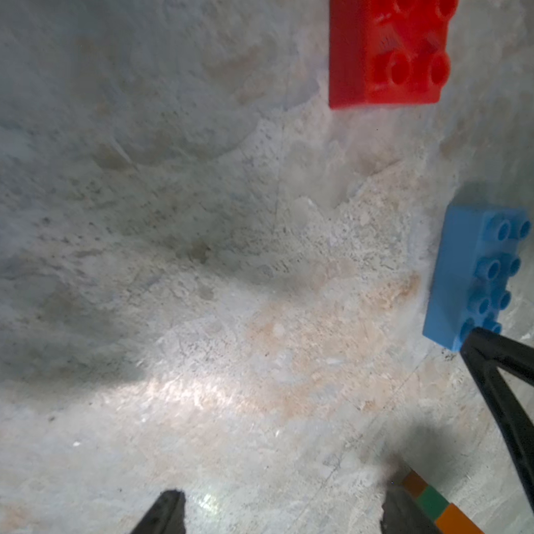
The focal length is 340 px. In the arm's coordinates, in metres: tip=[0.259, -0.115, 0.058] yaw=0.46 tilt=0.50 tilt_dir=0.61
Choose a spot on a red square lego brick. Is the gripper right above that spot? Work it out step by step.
Red square lego brick: at (389, 61)
Going straight down, the gripper lands at: (223, 398)
Offset right in the image: about 0.049 m
Offset up in the image: about 0.105 m
Image right, in the arm's axes = (cos(yaw), sin(yaw)) = (cos(0.46), sin(0.46)) = (0.896, 0.444)
Image up, in the arm's axes = (-sin(yaw), cos(yaw)) = (-0.444, 0.896)
Move = offset right * image right + offset up * image up = 0.049 * (0.896, 0.444) + 0.105 * (-0.444, 0.896) = (-0.003, 0.116) m
Goal = tip + move = (0.259, -0.115) + (-0.003, 0.116) = (0.256, 0.001) m
Length of the move = sqrt((-0.003)^2 + 0.116^2) = 0.116 m
Lined up (within 0.02 m)? 0.116 >= 0.02, so no
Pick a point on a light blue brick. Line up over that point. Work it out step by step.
Light blue brick: at (478, 262)
Going straight down, the gripper lands at: (223, 398)
Offset right in the image: about 0.116 m
Offset up in the image: about 0.041 m
Image right, in the arm's axes = (cos(yaw), sin(yaw)) = (cos(0.46), sin(0.46)) = (0.896, 0.444)
Image up, in the arm's axes = (-sin(yaw), cos(yaw)) = (-0.444, 0.896)
Move = offset right * image right + offset up * image up = 0.116 * (0.896, 0.444) + 0.041 * (-0.444, 0.896) = (0.086, 0.088) m
Goal = tip + move = (0.259, -0.115) + (0.086, 0.088) = (0.345, -0.027) m
Length of the move = sqrt(0.086^2 + 0.088^2) = 0.123 m
Lined up before moving (within 0.02 m)? 0.123 >= 0.02, so no
